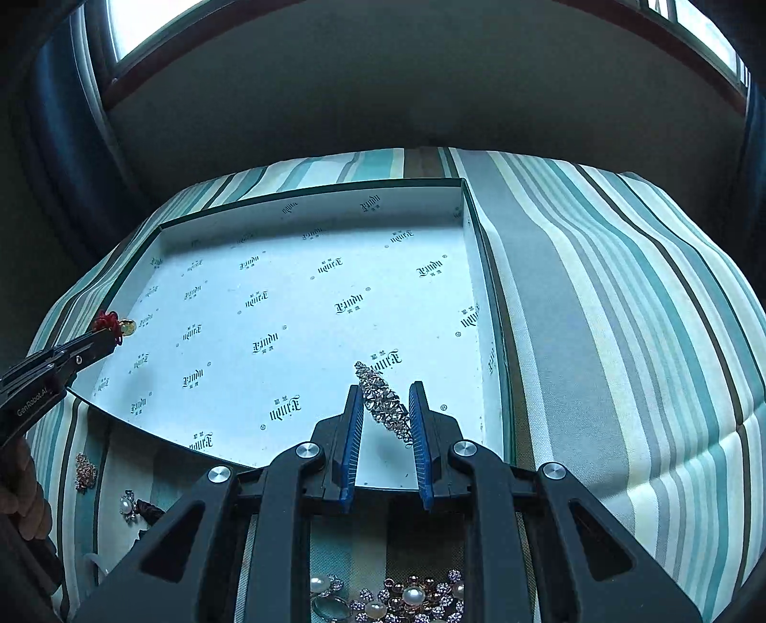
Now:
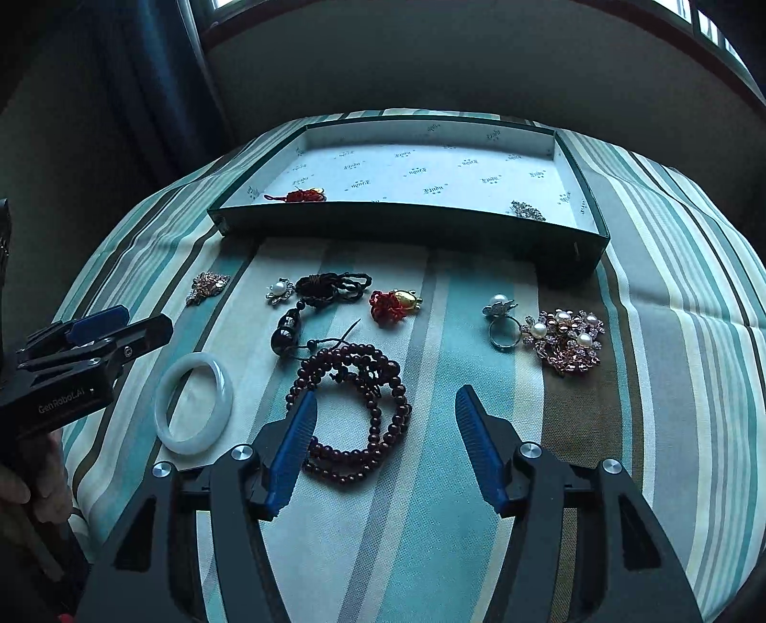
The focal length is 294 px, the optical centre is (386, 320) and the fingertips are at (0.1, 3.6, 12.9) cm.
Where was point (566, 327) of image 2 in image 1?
[414, 611]
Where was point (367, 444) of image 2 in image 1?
out of view
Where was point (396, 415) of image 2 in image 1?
out of view
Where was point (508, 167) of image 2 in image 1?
[387, 263]
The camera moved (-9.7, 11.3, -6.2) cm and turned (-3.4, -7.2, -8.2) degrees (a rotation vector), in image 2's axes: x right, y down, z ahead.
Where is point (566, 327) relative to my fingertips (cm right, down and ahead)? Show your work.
In image 1: (414, 611)
Lens distortion: too large to triangulate
Depth ≈ 14.3 cm
Right of the camera ≈ 10.1 cm
Down from the camera ≈ 0.4 cm
From the fingertips = (right, down, depth) - fingertips = (10.1, 0.4, 14.3) - (0.1, 3.6, 12.9) = (10.0, -3.2, 1.4) cm
Is that point where the fingertips would close? no
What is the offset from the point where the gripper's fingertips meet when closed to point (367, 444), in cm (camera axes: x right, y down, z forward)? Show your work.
In image 1: out of view, so can't triangulate
Depth ≈ 12.5 cm
Right of the camera ≈ -0.9 cm
Down from the camera ≈ 5.7 cm
From the fingertips = (right, down, depth) - fingertips = (-0.9, 5.7, 12.5) - (0.1, 3.6, 12.9) = (-1.0, 2.1, -0.4) cm
Is that point where the fingertips would close? no
